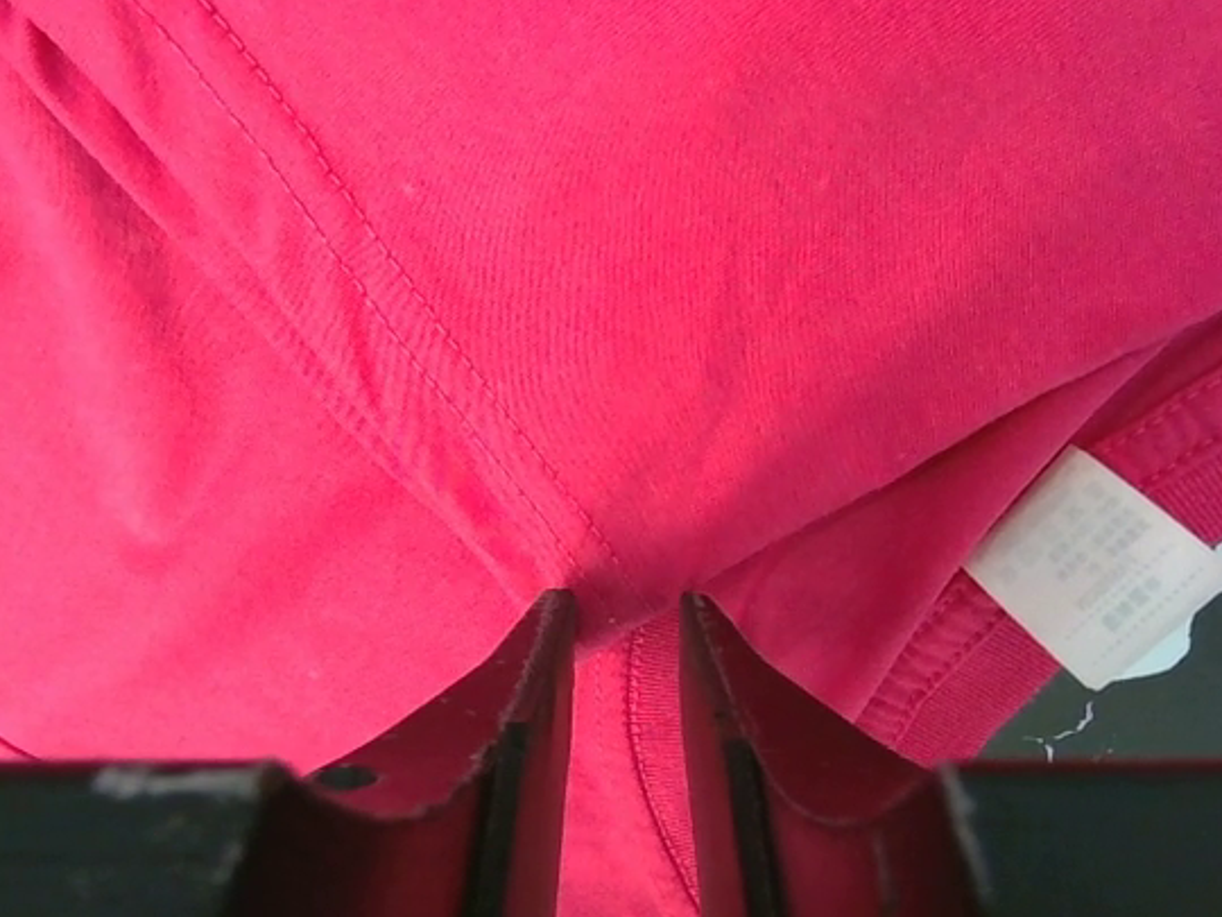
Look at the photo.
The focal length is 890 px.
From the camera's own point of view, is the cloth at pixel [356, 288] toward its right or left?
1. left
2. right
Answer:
1
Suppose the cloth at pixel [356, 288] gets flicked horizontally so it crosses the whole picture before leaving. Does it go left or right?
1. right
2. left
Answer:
1
